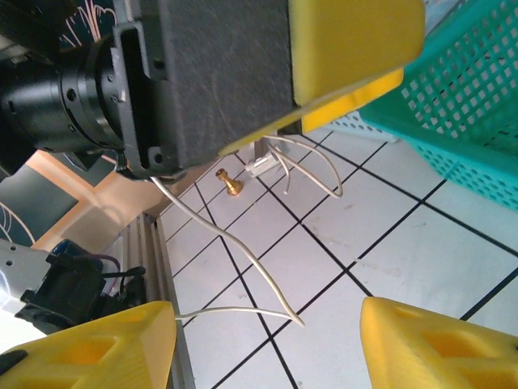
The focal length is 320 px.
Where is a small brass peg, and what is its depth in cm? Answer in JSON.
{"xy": [232, 185], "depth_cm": 52.1}
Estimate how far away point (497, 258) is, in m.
0.241
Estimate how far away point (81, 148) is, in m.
0.180
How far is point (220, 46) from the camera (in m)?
0.073
